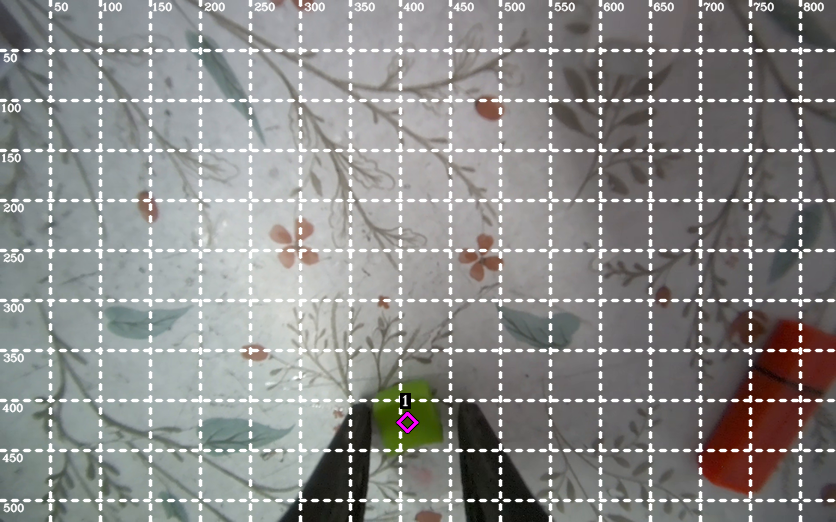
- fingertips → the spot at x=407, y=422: 8 millimetres
